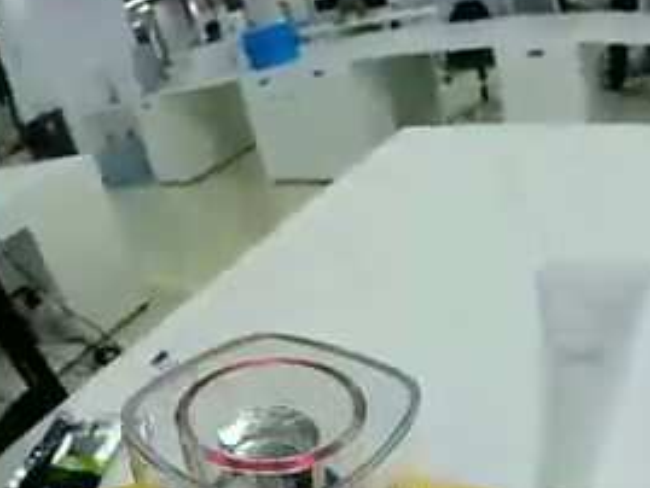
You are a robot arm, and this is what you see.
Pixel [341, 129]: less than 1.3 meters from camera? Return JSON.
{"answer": false}
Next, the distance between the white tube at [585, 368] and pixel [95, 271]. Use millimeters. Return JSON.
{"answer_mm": 2087}
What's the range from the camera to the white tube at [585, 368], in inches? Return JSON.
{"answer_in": 8.6}
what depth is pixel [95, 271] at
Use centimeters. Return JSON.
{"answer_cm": 199.9}
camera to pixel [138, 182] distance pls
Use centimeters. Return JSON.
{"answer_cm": 420.4}
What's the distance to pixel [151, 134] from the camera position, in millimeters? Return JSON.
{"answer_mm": 3634}
